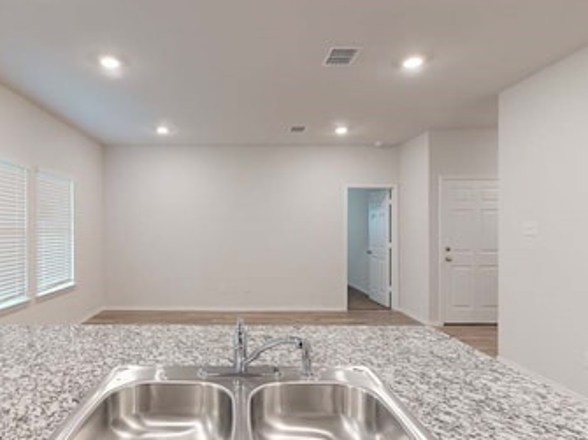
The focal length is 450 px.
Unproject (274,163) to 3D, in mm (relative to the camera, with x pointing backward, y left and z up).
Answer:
(-6508, 322, 812)

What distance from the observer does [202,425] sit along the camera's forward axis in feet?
3.71

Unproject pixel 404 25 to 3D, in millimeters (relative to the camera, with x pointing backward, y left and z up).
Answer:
(-2875, -654, 1195)

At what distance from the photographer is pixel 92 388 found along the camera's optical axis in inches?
40.7

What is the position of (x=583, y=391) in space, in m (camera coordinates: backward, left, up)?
(-3.47, -2.03, -1.23)

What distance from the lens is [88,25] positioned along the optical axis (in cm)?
262

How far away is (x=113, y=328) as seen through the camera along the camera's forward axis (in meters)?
1.64

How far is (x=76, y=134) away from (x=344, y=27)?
3.90 m

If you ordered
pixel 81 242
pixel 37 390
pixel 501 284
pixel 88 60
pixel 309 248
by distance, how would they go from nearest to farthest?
1. pixel 37 390
2. pixel 88 60
3. pixel 501 284
4. pixel 81 242
5. pixel 309 248

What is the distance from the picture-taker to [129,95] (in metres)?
3.98

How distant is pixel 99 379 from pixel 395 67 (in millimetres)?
3203

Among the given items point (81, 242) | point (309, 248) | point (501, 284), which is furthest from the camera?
point (309, 248)

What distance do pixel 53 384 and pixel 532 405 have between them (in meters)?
1.13

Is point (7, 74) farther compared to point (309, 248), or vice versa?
point (309, 248)

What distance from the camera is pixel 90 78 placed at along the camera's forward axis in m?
3.49

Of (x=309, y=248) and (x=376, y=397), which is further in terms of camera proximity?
(x=309, y=248)

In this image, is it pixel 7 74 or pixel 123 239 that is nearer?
pixel 7 74

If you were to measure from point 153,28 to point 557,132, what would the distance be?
3.13m

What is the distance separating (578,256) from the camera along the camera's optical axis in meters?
3.56

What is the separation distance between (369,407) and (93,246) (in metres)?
5.61

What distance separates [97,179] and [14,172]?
82.1 inches

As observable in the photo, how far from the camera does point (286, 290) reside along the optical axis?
21.4 feet

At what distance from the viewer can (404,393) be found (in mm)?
1111
